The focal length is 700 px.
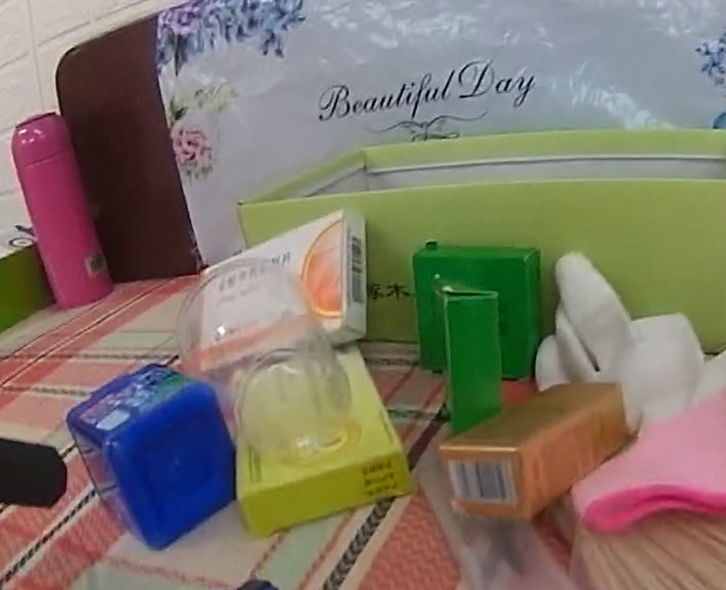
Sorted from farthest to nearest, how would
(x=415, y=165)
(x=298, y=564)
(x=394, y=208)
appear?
(x=415, y=165) → (x=394, y=208) → (x=298, y=564)

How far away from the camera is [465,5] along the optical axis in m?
0.47

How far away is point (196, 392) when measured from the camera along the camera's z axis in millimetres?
276

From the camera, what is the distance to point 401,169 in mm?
525

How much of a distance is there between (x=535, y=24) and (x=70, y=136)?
0.45m

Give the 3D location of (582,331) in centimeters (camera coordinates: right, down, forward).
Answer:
(9.7, 1.5, 30.2)

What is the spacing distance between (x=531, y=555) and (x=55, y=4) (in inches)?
28.68

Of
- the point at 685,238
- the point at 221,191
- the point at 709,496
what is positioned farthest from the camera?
the point at 221,191

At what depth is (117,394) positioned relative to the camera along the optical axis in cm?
28.5

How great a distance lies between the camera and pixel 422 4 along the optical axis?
19.07 inches

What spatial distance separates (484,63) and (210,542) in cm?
36.9

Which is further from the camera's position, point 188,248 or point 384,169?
point 188,248

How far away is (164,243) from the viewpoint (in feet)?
2.21

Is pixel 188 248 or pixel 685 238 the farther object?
pixel 188 248

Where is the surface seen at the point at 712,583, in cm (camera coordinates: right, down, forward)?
(9.9, 8.2, 17.1)

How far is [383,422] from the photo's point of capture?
278 millimetres

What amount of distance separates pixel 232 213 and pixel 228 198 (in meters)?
0.01

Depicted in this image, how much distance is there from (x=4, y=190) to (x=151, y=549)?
2.258 ft

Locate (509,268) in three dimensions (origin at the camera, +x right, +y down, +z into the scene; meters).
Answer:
(0.067, -0.013, 0.319)

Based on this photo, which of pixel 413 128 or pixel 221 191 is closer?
pixel 413 128

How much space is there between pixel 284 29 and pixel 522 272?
1.089 ft

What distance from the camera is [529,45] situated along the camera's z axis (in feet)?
1.51

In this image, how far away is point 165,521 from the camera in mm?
265
